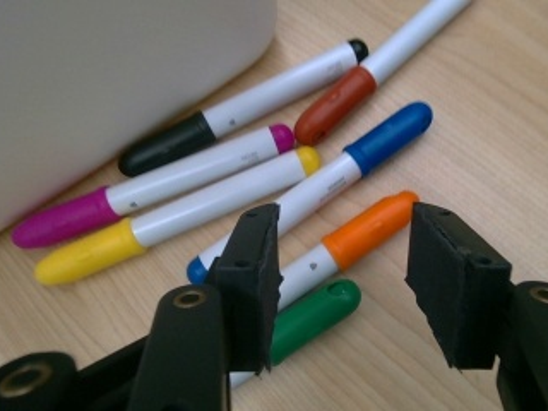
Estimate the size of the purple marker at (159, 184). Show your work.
Actual size ≈ 13.1 cm
Endpoints: (15, 242), (290, 132)
Size in pixels = √((290 - 15)² + (242 - 132)²) = 296 px
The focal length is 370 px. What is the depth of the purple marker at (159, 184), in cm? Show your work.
Distance = focal length × actual size / size in pixels = 370 × 13.1 / 296 = 16.4 cm
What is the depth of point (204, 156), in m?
0.171
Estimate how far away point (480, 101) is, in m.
0.191
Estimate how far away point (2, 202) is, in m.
0.150
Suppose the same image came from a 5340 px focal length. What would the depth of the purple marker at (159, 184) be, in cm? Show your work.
Distance = focal length × actual size / size in pixels = 5340 × 13.1 / 296 = 236.3 cm
